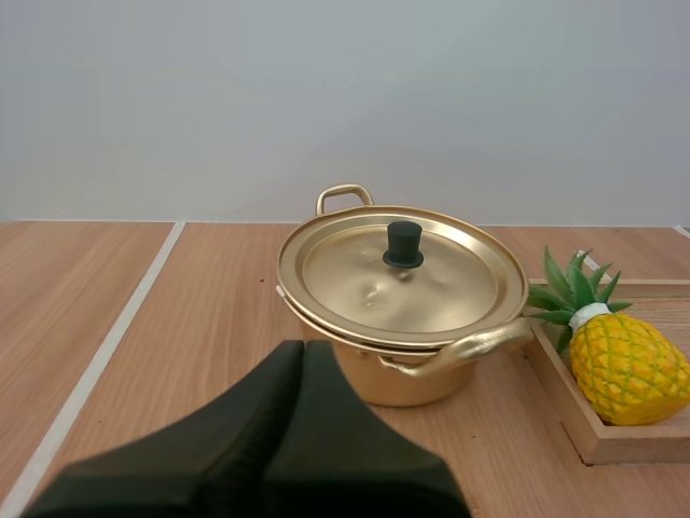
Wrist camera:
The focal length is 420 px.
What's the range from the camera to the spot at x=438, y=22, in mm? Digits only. 395
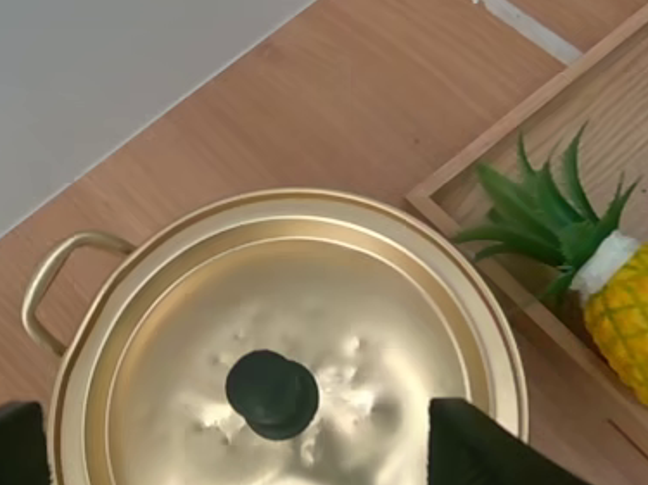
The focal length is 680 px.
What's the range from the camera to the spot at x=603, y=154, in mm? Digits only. 331
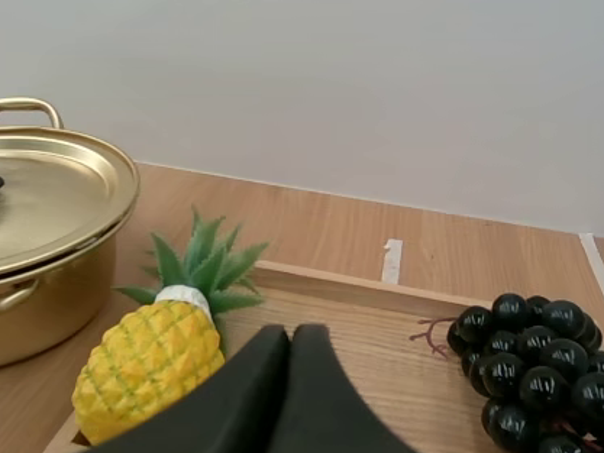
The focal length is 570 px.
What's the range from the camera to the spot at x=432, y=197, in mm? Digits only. 486
